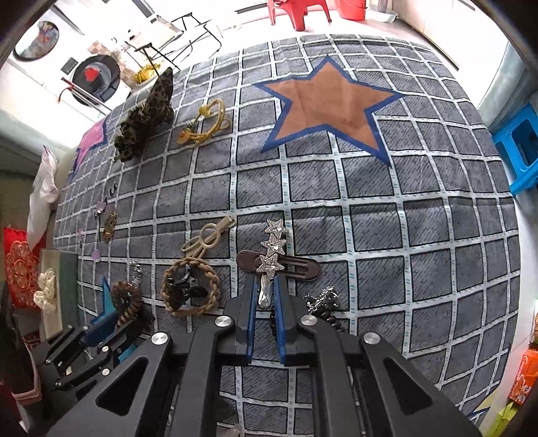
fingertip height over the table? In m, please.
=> 0.015 m.
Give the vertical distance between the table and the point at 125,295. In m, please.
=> 0.017 m.
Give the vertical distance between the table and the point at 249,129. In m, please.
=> 0.000 m.
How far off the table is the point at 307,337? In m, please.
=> 0.064 m.
